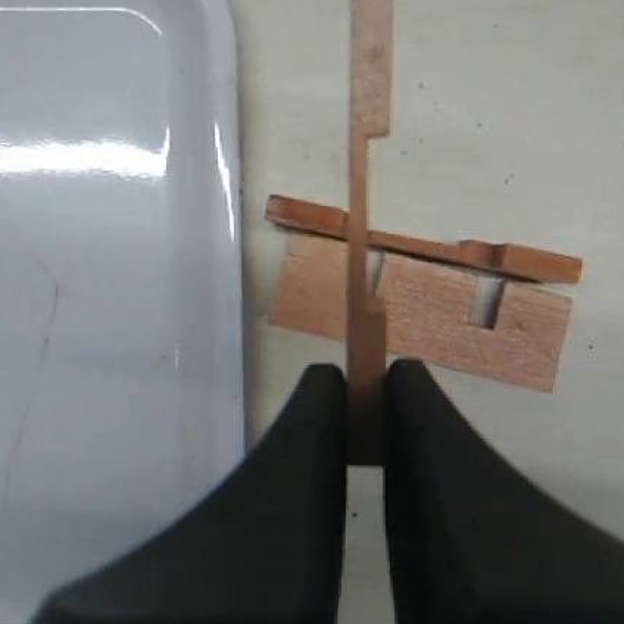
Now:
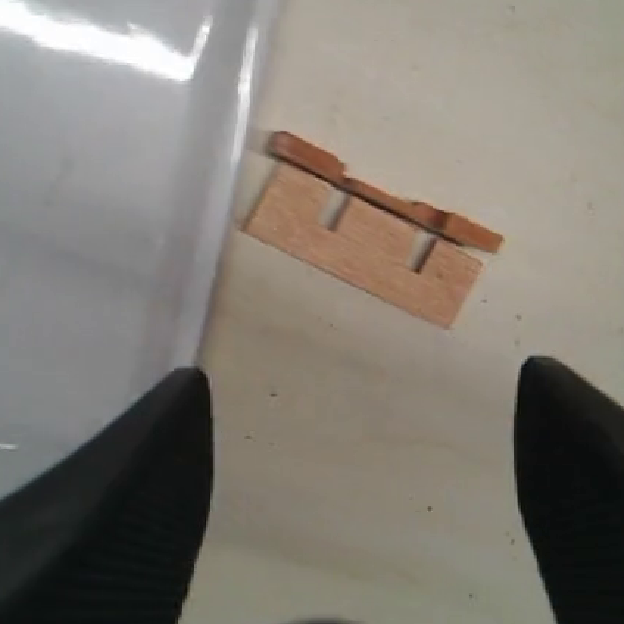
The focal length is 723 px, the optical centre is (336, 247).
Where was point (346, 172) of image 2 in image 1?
[368, 226]
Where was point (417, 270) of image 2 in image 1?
[488, 325]
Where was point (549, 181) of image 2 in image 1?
out of view
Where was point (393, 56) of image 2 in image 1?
[394, 81]
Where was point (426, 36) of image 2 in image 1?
[427, 48]
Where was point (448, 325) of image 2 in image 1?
[549, 387]
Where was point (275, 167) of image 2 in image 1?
[284, 240]
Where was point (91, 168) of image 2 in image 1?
[80, 292]
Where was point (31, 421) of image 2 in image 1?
hidden
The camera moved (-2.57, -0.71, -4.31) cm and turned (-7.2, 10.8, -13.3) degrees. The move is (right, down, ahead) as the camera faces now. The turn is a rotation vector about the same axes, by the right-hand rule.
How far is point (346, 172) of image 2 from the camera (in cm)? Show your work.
In image 1: (368, 226)
Lens distortion: small
With the camera's turn undone = (368, 226) rotated by (7.2, -10.8, 13.3) degrees = (246, 126)
Parallax in x = 246 - 346 = -100 px
Pixels from centre = 246 - 336 = -90 px
Depth = (focal length · move right - pixels from centre · move ahead) / parallax = (723 · (-2.57) - (-90) · (-4.31)) / (-100) = (-1858.11 - 387.9) / (-100) = -2246.01 / (-100) = 22.5 cm
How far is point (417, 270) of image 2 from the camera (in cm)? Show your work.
In image 1: (488, 325)
Lens distortion: small
With the camera's turn undone = (488, 325) rotated by (7.2, -10.8, 13.3) degrees = (339, 250)
Parallax in x = 339 - 417 = -78 px
Pixels from centre = 339 - 336 = 3 px
Depth = (focal length · move right - pixels from centre · move ahead) / parallax = (723 · (-2.57) - 3 · (-4.31)) / (-78) = (-1858.11 - (-12.93)) / (-78) = -1845.18 / (-78) = 23.7 cm
